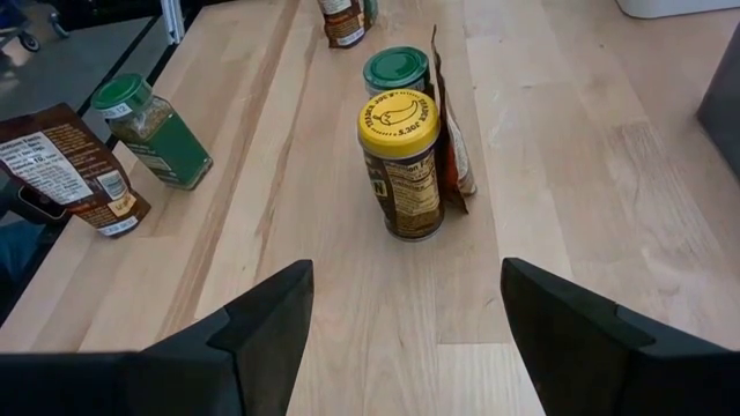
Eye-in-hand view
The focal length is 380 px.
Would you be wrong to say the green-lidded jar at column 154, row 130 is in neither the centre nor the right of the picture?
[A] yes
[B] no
B
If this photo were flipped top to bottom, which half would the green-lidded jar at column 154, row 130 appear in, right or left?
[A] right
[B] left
B
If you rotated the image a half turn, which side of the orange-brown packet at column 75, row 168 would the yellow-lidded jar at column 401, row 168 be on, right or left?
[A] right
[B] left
B
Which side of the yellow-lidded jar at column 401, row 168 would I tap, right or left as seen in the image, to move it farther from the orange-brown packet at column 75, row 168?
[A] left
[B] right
A
